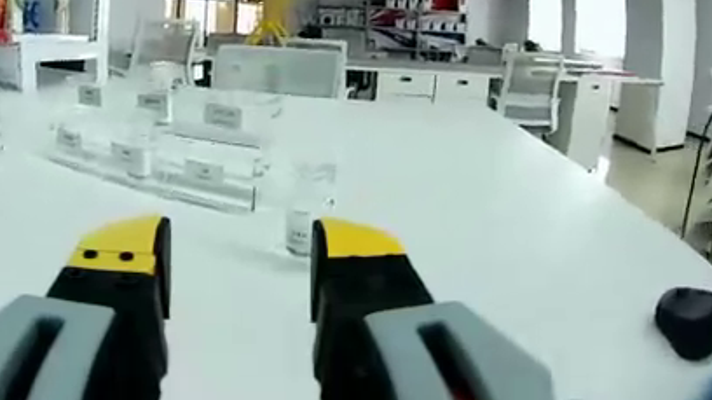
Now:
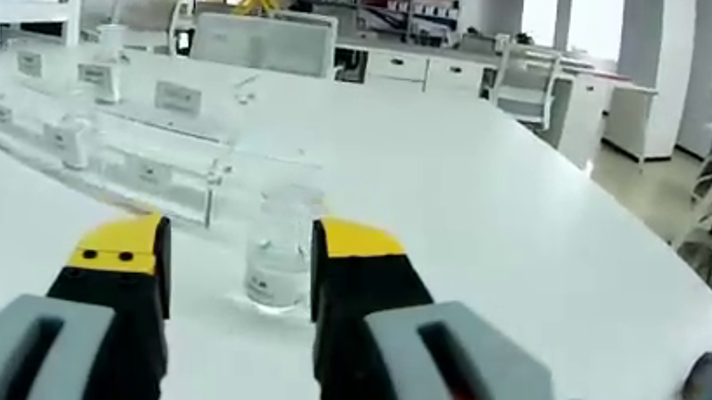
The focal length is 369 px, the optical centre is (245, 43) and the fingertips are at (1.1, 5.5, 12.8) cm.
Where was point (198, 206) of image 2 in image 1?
[245, 196]
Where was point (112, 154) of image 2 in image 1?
[172, 162]
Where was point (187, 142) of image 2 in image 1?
[233, 149]
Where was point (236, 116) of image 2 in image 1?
[270, 126]
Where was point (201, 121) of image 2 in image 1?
[243, 132]
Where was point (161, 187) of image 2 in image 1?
[215, 184]
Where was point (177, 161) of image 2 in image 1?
[226, 163]
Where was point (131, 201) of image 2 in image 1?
[191, 197]
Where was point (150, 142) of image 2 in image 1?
[204, 150]
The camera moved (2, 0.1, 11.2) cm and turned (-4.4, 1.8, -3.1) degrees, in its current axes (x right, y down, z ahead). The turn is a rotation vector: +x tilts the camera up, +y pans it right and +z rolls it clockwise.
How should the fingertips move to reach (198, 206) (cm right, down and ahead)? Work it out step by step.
In image 1: (245, 196)
Lens distortion: small
With the camera's turn undone = (245, 196) rotated by (4.4, -1.8, 3.1) degrees = (226, 163)
Shift in y = 163 - 206 = -43 px
Pixels from centre = 163 - 43 = 120 px
Depth = (focal length × move down - pixels from centre × move ahead) / shift = (369 × 0.1 - 120 × 11.2) / (-43) = (36.9 - 1344) / (-43) = -1307.1 / (-43) = 30.4 cm
Right of the camera ≈ -4.2 cm
Down from the camera ≈ 14.5 cm
Offset = (right, down, depth) - fingertips = (-4.2, 14.5, 30.4) - (1.1, 5.5, 12.8) = (-5.3, 9.0, 17.6) cm
If I closed now, would that point be between the fingertips? no
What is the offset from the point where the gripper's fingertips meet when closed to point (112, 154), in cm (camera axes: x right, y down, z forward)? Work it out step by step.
In image 1: (172, 162)
Lens distortion: too large to triangulate
Depth by eye ≈ 33.1 cm
Right of the camera ≈ -12.9 cm
Down from the camera ≈ 10.8 cm
Offset = (right, down, depth) - fingertips = (-12.9, 10.8, 33.1) - (1.1, 5.5, 12.8) = (-14.0, 5.3, 20.3) cm
If I closed now, would that point be between the fingertips? no
